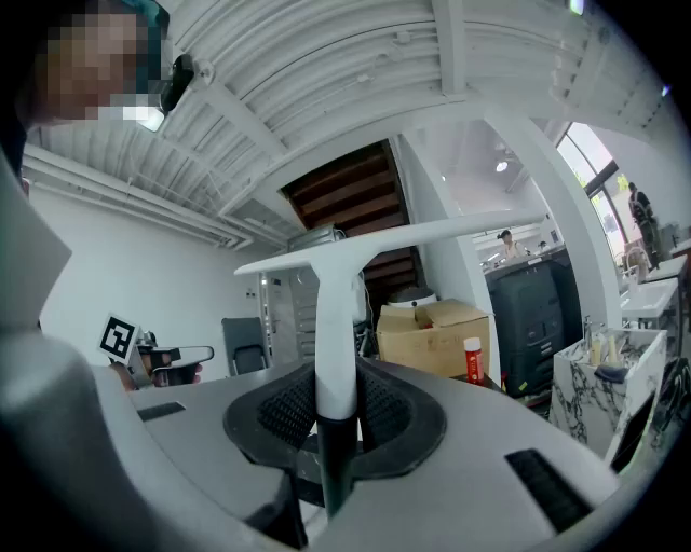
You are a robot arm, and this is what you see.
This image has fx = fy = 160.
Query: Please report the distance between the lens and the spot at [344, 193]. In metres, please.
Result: 1.759 metres, roughly.
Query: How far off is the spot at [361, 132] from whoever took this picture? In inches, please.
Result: About 44.2 inches from the camera.
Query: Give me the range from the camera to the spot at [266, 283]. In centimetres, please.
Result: 267.5 centimetres, roughly.
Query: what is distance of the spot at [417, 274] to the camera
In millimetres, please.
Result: 2539 millimetres from the camera.
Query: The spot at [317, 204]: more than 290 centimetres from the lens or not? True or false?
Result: false
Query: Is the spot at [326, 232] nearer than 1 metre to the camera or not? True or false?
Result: false
